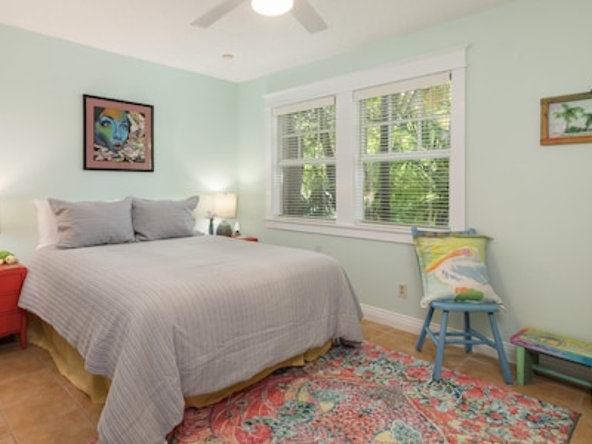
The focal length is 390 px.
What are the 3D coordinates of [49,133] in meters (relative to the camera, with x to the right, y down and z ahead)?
(-2.19, -0.78, 3.24)

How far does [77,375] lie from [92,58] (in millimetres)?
2754

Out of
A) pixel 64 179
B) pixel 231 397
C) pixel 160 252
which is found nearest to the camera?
pixel 231 397

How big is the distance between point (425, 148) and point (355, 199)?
769mm

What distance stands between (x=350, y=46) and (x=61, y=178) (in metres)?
2.89

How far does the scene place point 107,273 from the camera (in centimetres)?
222

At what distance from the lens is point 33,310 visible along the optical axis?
2608 millimetres

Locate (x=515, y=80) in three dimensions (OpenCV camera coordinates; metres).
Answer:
(1.52, -0.99, 2.78)

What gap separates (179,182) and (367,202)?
2057 millimetres

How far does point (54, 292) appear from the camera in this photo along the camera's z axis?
2.41 m

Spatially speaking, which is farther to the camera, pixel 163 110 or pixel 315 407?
pixel 163 110

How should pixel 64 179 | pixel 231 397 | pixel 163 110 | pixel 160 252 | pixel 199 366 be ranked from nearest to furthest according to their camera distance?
pixel 199 366
pixel 231 397
pixel 160 252
pixel 64 179
pixel 163 110

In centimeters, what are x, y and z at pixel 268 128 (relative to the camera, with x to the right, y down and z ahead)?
(-33, -109, 440)

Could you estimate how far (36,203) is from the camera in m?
3.15

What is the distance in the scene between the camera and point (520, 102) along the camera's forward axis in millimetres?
2777

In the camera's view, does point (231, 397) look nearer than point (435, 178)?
Yes

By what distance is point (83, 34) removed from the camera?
3.08 meters

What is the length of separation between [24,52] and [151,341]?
2.85 m

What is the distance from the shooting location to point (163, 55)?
3.65 metres

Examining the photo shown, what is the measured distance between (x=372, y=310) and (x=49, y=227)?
2.87 metres

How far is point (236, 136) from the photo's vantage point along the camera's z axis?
4787 mm

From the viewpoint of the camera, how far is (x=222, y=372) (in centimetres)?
203

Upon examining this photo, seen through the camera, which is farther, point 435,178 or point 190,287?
point 435,178
